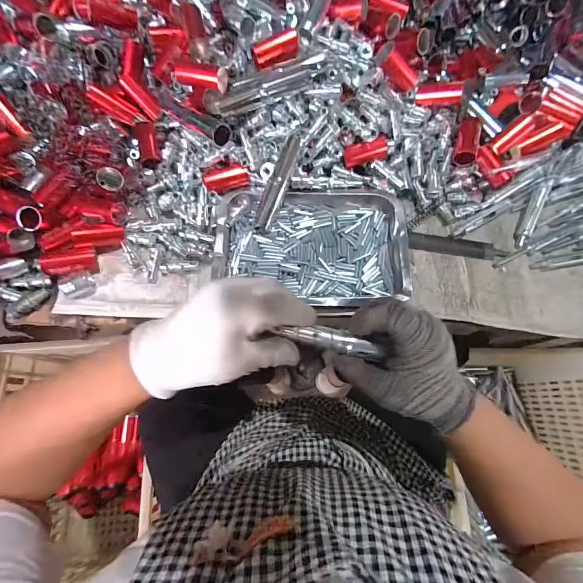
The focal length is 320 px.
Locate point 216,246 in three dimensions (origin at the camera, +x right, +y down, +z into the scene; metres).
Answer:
(-0.100, -0.060, 0.430)

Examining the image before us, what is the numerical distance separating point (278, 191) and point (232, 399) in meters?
0.38

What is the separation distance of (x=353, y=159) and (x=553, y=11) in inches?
17.04

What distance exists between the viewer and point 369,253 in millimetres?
447

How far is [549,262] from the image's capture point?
43.3 centimetres

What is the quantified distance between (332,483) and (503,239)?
413 mm

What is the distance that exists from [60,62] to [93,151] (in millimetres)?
172

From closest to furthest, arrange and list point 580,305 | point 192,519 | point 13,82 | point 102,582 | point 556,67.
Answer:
point 102,582 < point 192,519 < point 580,305 < point 13,82 < point 556,67

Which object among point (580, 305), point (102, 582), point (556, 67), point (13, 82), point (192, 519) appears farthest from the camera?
point (556, 67)

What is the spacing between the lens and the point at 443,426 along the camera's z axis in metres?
0.26

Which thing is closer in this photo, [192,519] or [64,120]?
[192,519]

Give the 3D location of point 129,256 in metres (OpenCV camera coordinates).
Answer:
(-0.222, -0.047, 0.438)

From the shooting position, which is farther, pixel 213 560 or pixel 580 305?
pixel 580 305

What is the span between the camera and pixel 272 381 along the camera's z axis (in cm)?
90.1

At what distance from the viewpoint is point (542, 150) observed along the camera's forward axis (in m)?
0.48

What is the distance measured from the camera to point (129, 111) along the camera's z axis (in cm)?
46.9

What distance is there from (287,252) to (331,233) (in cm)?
6.9

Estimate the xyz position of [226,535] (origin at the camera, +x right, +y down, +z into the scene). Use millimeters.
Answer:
(-46, 174, 225)

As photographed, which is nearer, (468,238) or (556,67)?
(468,238)

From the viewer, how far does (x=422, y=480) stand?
458 mm

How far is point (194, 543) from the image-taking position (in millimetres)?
220

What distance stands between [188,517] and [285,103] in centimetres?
47.5

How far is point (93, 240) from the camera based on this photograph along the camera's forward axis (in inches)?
17.25
